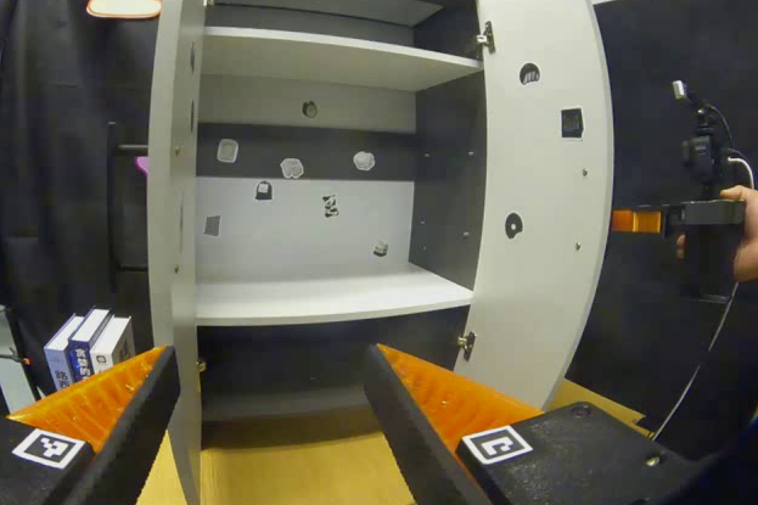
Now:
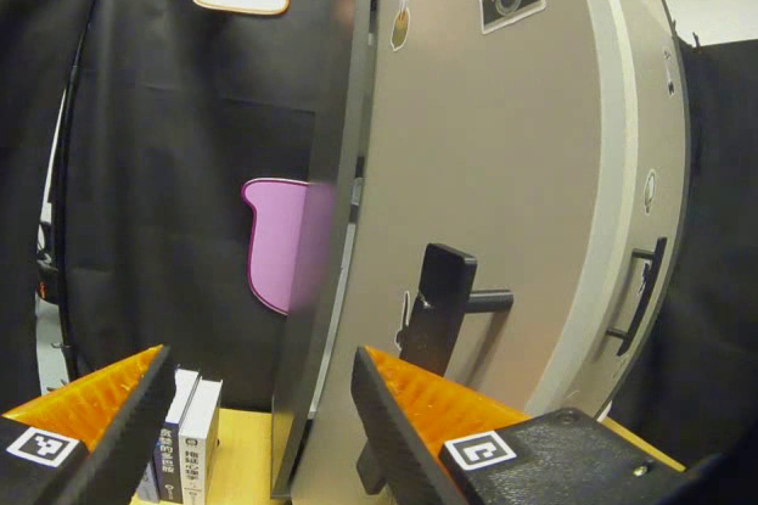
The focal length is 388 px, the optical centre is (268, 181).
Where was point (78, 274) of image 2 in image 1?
[11, 242]
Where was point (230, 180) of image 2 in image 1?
[124, 155]
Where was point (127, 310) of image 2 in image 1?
[54, 272]
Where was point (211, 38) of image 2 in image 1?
[103, 40]
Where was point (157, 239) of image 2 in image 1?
[72, 208]
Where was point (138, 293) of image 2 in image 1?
[61, 256]
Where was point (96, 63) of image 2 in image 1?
[14, 69]
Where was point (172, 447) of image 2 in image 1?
[89, 366]
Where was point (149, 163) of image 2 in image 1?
[60, 146]
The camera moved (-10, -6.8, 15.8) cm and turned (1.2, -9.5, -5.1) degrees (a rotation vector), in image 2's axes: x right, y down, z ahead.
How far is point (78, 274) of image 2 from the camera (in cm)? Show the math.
Same point in image 1: (11, 242)
Lens distortion: too large to triangulate
Depth ≈ 62.1 cm
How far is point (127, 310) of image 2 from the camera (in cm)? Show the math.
Same point in image 1: (54, 272)
Lens distortion: too large to triangulate
Depth ≈ 66.3 cm
